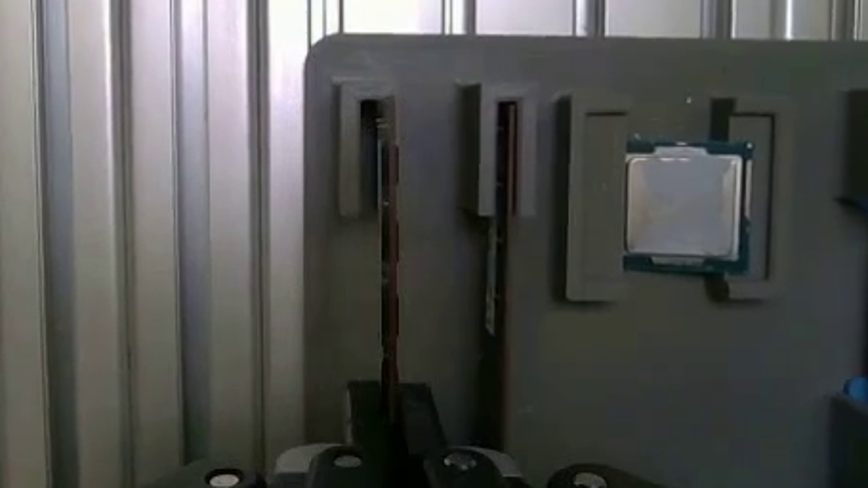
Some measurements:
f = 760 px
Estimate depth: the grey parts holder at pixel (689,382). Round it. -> 9 inches
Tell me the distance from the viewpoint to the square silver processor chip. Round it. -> 8 inches
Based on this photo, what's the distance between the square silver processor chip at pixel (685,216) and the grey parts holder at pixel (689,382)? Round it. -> 2 inches
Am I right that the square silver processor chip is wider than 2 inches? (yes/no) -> no
